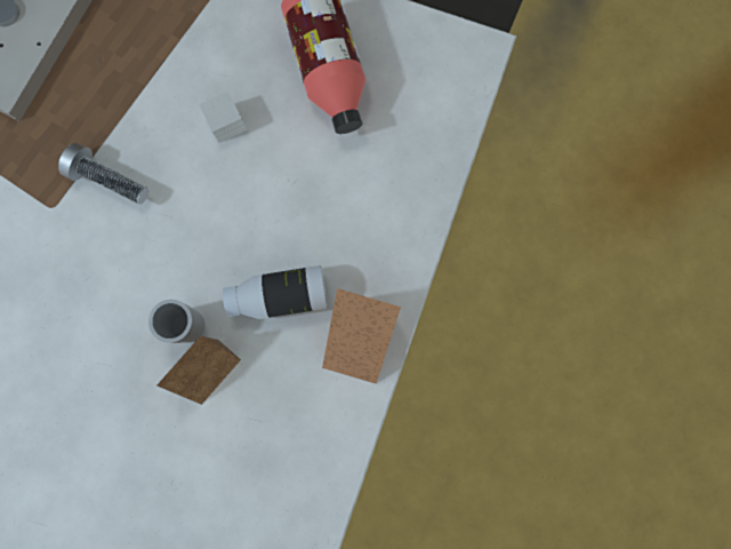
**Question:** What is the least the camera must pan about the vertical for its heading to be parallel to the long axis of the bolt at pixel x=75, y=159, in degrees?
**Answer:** 62

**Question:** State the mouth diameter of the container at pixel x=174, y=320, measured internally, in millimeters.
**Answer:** 34

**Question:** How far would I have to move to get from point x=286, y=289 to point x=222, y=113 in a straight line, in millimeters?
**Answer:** 199

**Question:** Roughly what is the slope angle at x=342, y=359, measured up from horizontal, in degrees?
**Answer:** 58

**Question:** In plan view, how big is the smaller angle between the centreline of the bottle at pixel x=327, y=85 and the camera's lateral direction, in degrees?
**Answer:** 73

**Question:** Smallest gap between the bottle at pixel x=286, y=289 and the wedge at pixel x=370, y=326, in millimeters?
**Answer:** 11

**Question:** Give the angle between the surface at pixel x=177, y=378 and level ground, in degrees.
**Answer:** 67

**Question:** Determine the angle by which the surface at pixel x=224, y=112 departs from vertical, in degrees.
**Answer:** 90

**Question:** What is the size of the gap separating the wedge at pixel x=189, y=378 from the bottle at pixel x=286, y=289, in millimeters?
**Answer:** 26

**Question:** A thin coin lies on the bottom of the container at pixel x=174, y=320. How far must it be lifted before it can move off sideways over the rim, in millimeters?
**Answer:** 60

